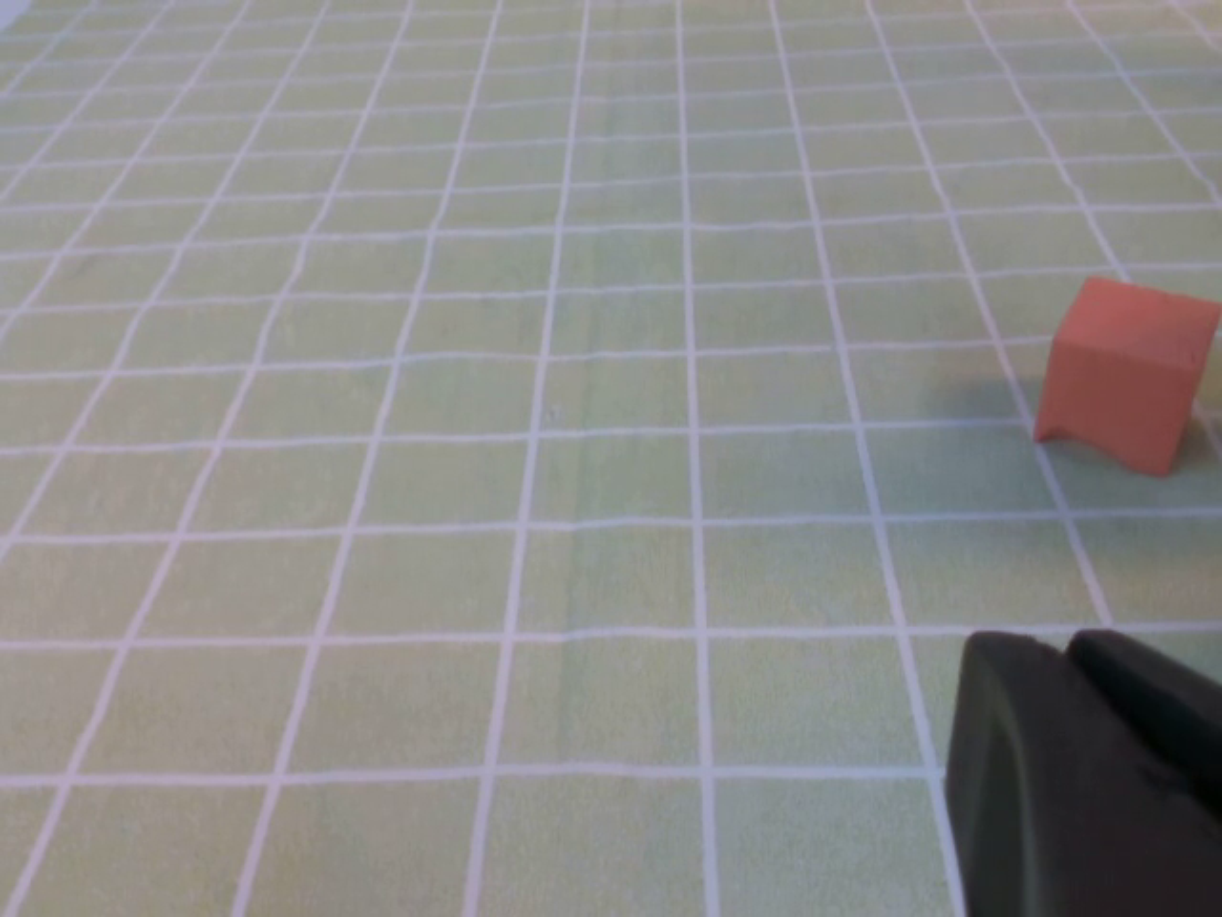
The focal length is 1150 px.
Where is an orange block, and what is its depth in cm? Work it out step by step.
Pixel: (1127, 373)
Edges: (1100, 450), (1149, 289)
Span in pixels = sqrt((1149 - 1100)^2 + (450 - 289)^2) = 168 px
True span: about 4.7 cm
Distance from the camera = focal length * true span / span in pixels = 1150 * 4.7 / 168 = 32.2 cm
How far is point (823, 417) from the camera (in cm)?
35.4
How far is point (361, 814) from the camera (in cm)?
26.2
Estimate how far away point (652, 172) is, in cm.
48.4
